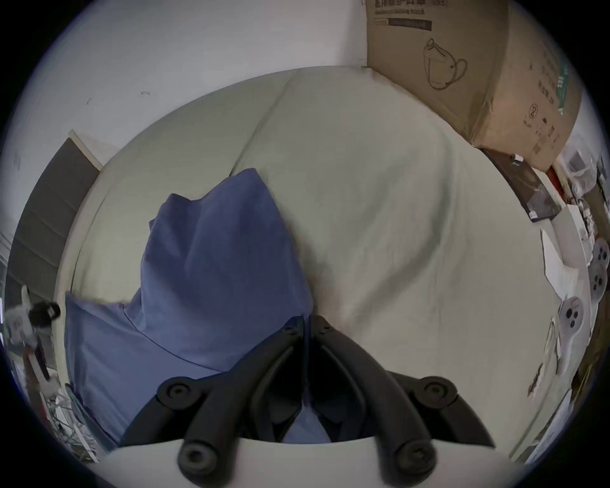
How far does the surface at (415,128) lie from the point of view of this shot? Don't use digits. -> Twenty-one centimetres
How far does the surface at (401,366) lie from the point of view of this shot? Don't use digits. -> Ten centimetres
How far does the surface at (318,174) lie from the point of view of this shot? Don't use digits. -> Eighteen centimetres
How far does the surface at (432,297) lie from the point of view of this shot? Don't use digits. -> Eleven centimetres
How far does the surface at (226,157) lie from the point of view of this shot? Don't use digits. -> Twenty-two centimetres
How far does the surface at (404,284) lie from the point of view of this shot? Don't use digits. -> Twelve centimetres
